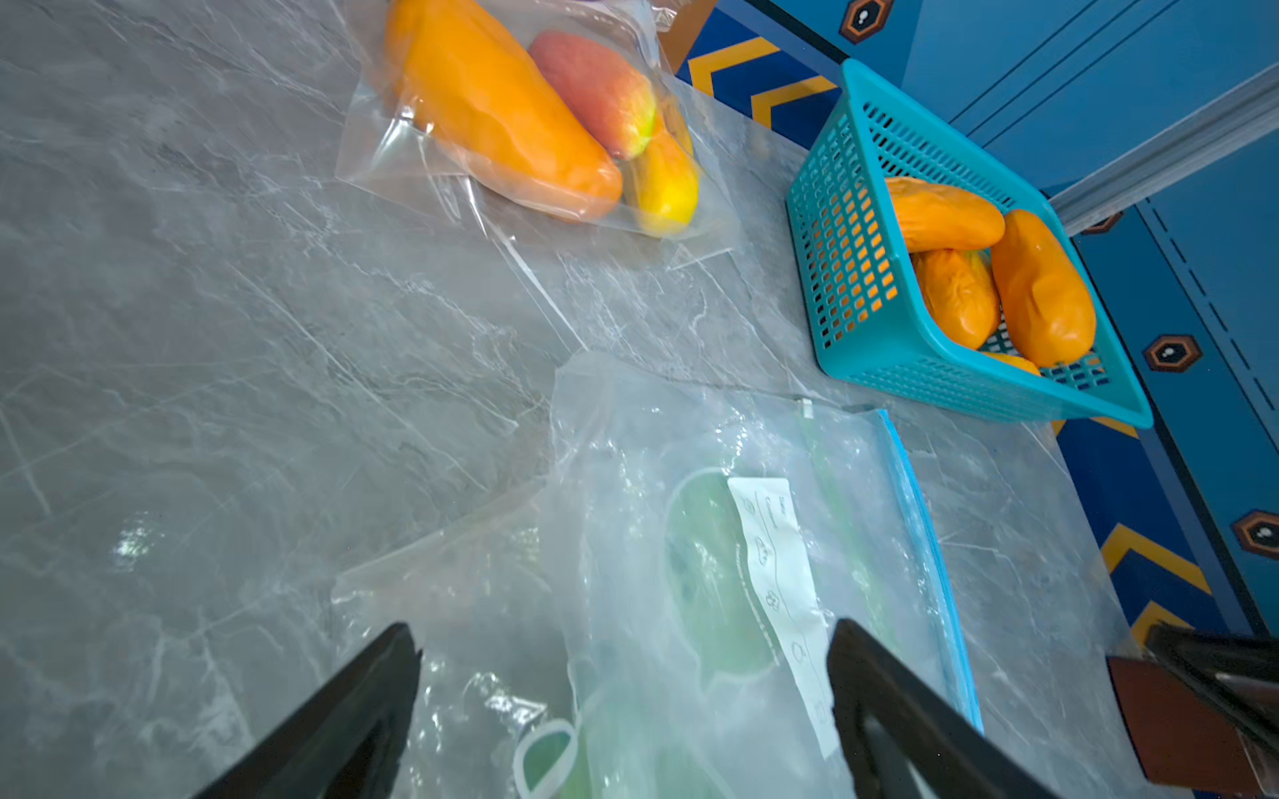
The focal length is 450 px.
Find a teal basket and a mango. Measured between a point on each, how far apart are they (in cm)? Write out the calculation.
Teal basket: at (881, 345), depth ≈ 31.8 cm
Mango: at (663, 181), depth ≈ 29.8 cm
Difference across the image ≈ 18.6 cm
Depth difference = 31.8 − 29.8 = 2.0 cm
Total distance = √(difference across the image² + depth difference²) = √(18.6² + 2.0²) = 18.7 cm
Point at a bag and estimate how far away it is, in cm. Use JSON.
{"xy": [517, 126], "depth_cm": 25.0}
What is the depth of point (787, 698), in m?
0.26
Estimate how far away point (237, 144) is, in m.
0.23
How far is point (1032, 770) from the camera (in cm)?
33.6
